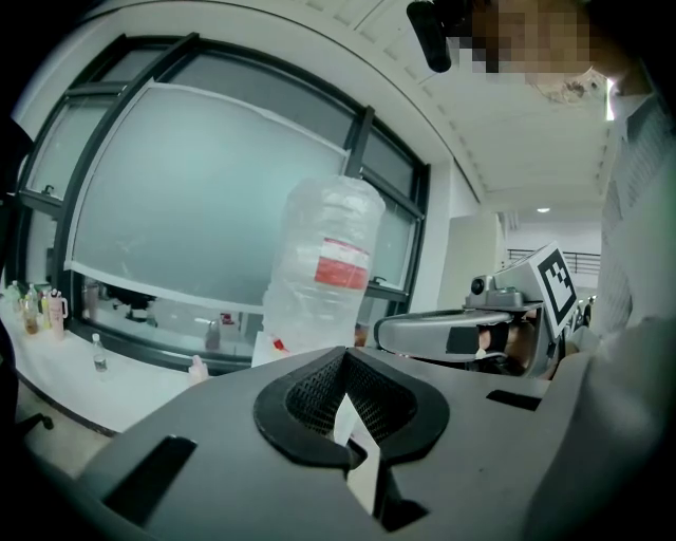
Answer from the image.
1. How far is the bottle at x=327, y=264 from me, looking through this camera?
about 341 millimeters
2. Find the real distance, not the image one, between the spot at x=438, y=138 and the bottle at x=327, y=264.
about 1740 millimeters
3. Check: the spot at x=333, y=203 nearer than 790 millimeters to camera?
yes
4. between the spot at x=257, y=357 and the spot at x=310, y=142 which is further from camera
the spot at x=310, y=142
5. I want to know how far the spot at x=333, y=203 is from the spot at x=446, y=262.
about 1270 millimeters
